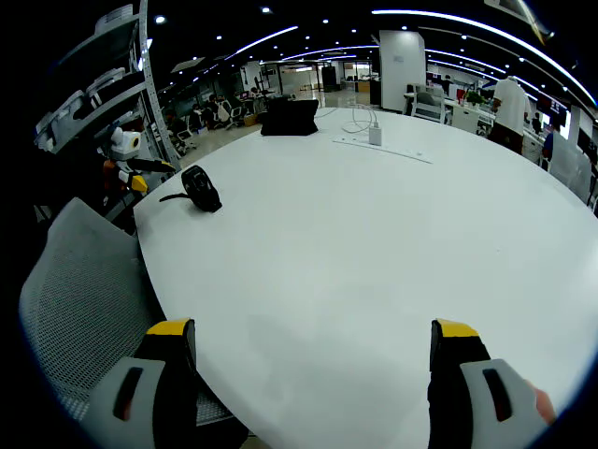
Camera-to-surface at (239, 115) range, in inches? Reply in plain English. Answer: The depth is 166.9 in.
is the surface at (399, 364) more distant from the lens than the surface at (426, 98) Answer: No.
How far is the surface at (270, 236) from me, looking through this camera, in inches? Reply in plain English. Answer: Approximately 11.5 in.
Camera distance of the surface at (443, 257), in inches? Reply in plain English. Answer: 8.6 in.
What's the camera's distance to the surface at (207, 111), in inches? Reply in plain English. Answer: Approximately 168.0 in.
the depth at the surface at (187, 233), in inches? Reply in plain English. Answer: The camera is 13.0 in from the surface at (187, 233).
